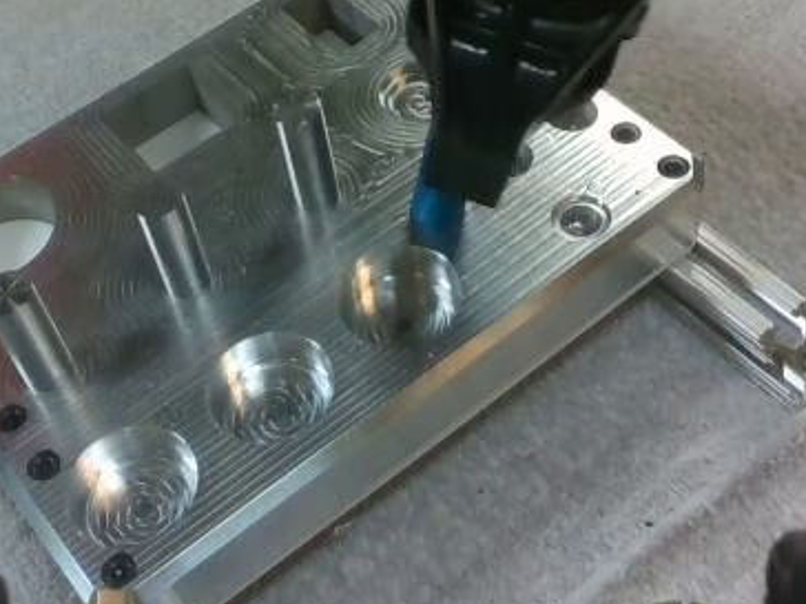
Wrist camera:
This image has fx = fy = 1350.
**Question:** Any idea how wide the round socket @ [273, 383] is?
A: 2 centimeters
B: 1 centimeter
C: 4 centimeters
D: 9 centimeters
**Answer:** C

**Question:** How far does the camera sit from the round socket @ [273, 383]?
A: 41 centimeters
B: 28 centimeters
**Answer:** A

